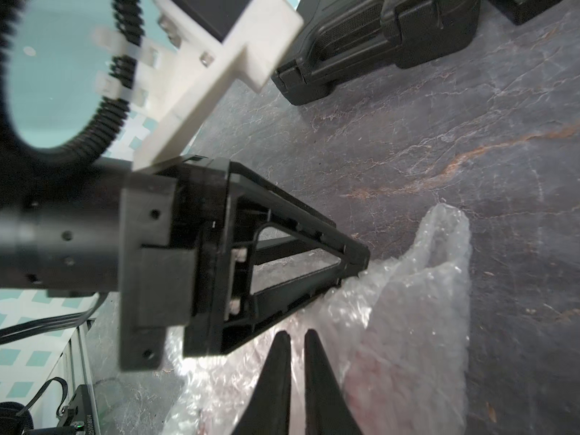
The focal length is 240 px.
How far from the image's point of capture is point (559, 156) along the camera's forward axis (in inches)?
6.01

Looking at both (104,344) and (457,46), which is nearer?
(457,46)

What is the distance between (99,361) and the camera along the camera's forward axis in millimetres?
457

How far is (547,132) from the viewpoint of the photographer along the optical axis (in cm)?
16.1

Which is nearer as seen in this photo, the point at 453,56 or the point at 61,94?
the point at 453,56

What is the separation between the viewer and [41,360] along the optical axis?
0.577m

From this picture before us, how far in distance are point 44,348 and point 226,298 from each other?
75.3cm

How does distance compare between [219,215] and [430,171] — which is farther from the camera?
[430,171]

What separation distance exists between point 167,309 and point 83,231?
0.047 meters

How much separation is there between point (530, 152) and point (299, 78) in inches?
10.28

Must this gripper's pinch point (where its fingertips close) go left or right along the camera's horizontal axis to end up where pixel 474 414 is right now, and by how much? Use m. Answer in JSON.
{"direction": "right", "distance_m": 0.097}

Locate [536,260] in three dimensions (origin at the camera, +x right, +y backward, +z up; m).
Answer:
(0.147, -0.140, -0.024)

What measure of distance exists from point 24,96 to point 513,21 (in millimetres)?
777

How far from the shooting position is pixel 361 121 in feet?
0.936

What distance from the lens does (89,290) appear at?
11.3cm

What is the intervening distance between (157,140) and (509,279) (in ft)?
0.662

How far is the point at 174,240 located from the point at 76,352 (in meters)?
0.663

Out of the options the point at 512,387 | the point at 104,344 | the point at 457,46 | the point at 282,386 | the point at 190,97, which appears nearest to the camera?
the point at 282,386

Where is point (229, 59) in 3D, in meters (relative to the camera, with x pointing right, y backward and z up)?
(-0.024, -0.098, 0.060)

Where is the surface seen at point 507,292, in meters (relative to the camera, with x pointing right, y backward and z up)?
(0.131, -0.143, -0.042)

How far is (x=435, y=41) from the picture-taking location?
224mm

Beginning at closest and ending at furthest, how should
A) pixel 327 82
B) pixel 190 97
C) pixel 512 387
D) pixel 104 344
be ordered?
pixel 190 97 → pixel 512 387 → pixel 327 82 → pixel 104 344

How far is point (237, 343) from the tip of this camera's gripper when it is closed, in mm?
32

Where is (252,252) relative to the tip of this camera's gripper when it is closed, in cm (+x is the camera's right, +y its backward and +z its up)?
(-2.1, -1.2, 3.4)

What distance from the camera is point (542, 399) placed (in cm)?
11.9

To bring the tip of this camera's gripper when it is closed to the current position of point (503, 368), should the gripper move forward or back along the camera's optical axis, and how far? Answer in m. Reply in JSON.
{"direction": "forward", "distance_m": 0.036}

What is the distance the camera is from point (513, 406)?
124mm
